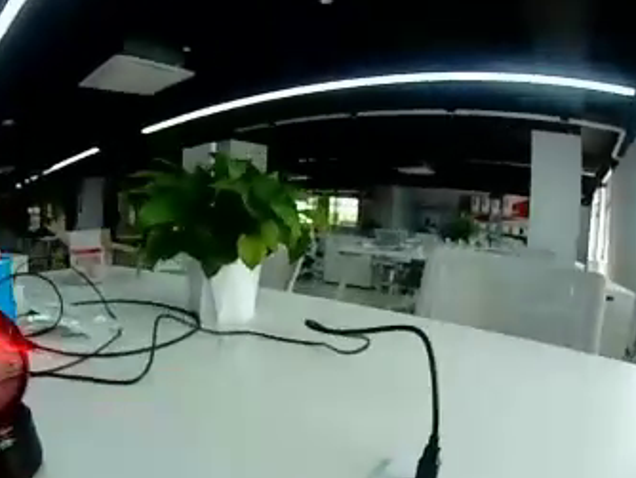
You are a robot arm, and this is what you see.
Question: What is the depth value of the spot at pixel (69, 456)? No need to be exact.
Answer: 26 cm

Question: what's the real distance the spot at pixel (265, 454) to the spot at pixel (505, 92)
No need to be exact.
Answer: 464 cm

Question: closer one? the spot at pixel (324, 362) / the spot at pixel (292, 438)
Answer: the spot at pixel (292, 438)

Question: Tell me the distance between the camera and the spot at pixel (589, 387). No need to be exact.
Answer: 47 cm

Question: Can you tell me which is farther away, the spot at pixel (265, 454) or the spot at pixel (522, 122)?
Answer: the spot at pixel (522, 122)

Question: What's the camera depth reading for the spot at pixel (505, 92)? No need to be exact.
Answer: 397 cm

